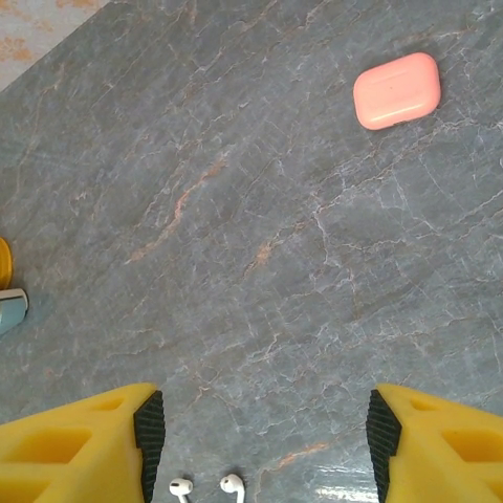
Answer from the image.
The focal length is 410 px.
If this image were displayed mirrored, would the pink case located at 398,91 show up on the left or right half?
left
Would turning the camera to the right make the pink case located at 398,91 drift toward the edge of the frame?
no
